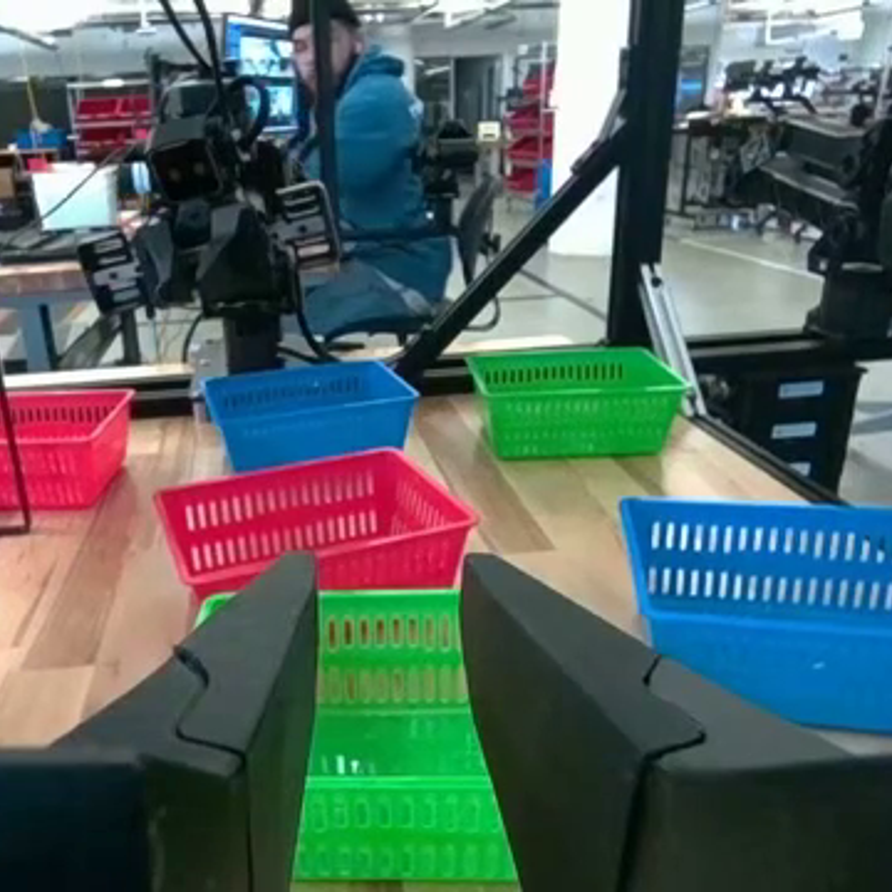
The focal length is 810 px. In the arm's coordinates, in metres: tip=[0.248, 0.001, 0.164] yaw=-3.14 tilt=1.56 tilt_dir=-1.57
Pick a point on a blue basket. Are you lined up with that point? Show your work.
Blue basket: pixel (873, 647)
Where the gripper would land, going straight down: below the picture
Gap right in the picture ≈ 0.197 m
Gap up in the picture ≈ 0.173 m
Picture right, in the arm's axes = (cos(yaw), sin(yaw)) = (cos(-3.14), sin(-3.14)) = (-1.000, -0.002)
Picture up, in the arm's axes = (-sin(yaw), cos(yaw)) = (0.002, -1.000)
Move = gap right × picture right + gap up × picture up = 0.197 × (-1.000, -0.002) + 0.173 × (0.002, -1.000) = (-0.197, -0.173) m
Goal = tip + move = (0.248, 0.001) + (-0.197, -0.173) = (0.051, -0.172) m
Distance to move = √((-0.197)² + (-0.173)²) = 0.262 m
Lined up (within 0.02 m)? 0.262 ≥ 0.02, so no
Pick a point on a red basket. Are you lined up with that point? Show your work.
Red basket: pixel (355, 509)
Where the gripper would land, going straight down: below the picture
Gap right in the picture ≈ -0.003 m
Gap up in the picture ≈ 0.359 m
Picture right, in the arm's axes = (cos(yaw), sin(yaw)) = (cos(-3.14), sin(-3.14)) = (-1.000, -0.002)
Picture up, in the arm's axes = (-sin(yaw), cos(yaw)) = (0.002, -1.000)
Move = gap right × picture right + gap up × picture up = -0.003 × (-1.000, -0.002) + 0.359 × (0.002, -1.000) = (0.004, -0.359) m
Goal = tip + move = (0.248, 0.001) + (0.004, -0.359) = (0.252, -0.358) m
Distance to move = √(0.004² + (-0.359)²) = 0.359 m
Lined up (within 0.02 m)? 0.359 ≥ 0.02, so no
